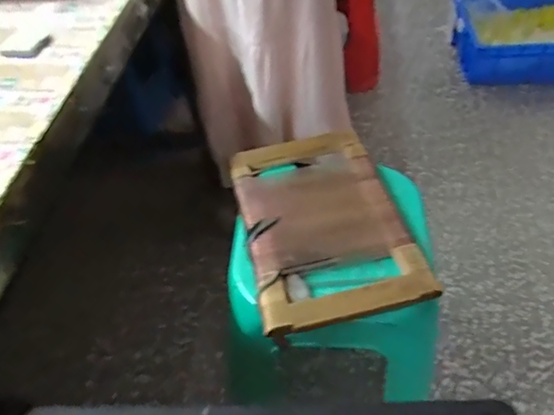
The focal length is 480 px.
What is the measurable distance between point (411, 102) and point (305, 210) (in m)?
0.833

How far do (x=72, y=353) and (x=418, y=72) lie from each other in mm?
1144

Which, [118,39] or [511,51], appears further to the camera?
[511,51]

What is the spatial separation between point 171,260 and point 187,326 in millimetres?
229

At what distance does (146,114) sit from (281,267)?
0.855m

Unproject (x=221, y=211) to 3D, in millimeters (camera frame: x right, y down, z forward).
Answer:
(-151, 10, 1321)

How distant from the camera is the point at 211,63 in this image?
89.1cm

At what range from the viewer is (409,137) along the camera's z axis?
1.334 meters

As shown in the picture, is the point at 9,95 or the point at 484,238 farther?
the point at 484,238

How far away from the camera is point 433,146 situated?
1.306 m

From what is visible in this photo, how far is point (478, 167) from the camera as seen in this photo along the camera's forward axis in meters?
1.259

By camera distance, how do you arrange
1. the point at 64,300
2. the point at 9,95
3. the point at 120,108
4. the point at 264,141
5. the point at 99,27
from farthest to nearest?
the point at 120,108, the point at 64,300, the point at 264,141, the point at 99,27, the point at 9,95

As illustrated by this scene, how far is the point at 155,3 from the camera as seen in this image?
784 millimetres

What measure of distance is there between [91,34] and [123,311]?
0.752 metres

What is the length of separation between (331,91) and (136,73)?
60.7 centimetres

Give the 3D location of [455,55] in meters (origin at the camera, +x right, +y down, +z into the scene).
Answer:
(0.505, -0.429, 1.363)

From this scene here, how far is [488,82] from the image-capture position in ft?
4.400

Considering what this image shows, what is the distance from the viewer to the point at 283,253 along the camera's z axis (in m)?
0.668

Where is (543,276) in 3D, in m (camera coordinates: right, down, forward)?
(0.610, 0.158, 1.106)

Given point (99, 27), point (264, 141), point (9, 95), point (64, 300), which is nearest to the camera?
point (9, 95)

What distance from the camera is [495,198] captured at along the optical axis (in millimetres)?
1217

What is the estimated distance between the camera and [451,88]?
1357 mm

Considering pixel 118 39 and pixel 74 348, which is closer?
pixel 118 39
